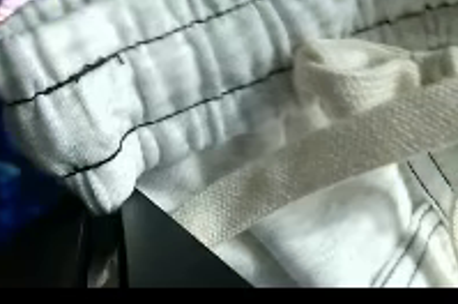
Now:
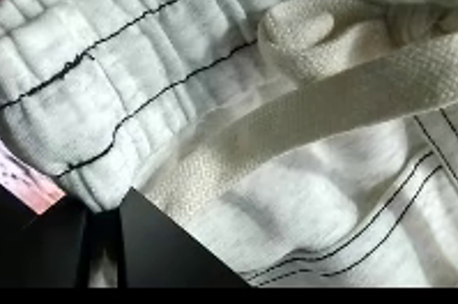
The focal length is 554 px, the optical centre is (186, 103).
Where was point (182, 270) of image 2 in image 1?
on the gripper
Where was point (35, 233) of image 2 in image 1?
on the gripper
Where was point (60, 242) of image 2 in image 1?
on the gripper
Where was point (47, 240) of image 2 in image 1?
on the gripper
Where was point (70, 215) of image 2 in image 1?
on the gripper
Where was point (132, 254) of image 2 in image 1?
on the gripper
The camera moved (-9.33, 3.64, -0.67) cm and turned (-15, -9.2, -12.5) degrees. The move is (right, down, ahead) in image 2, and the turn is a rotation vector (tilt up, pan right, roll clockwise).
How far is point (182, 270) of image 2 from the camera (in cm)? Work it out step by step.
Match in image 1: it moves with the camera, so can't triangulate
Depth ≈ 10.5 cm
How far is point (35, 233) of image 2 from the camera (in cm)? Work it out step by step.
Match in image 1: it moves with the camera, so can't triangulate
Depth ≈ 12.1 cm
